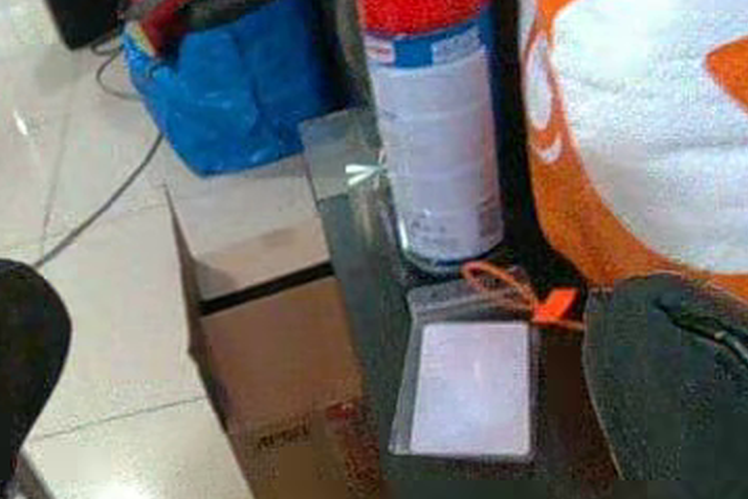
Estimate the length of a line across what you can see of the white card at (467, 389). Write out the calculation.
Physical size ≈ 5.2 cm
Edge pixels: (418, 389), (529, 389)
Size in pixels = 529 − 418 = 111 px
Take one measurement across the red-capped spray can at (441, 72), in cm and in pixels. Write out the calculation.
Physical size ≈ 5.8 cm
Edge pixels: (371, 84), (489, 65)
Size in pixels = √((489 − 371)² + (84 − 65)²) = 120 px
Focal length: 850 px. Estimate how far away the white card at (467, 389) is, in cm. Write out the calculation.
Depth = focal length × physical size / size in pixels = 850 × 5.2 / 111 = 39.8 cm
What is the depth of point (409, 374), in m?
0.423
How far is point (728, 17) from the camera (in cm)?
26.3
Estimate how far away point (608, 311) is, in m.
0.095
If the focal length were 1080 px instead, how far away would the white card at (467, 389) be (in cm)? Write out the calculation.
Depth = focal length × physical size / size in pixels = 1080 × 5.2 / 111 = 50.6 cm
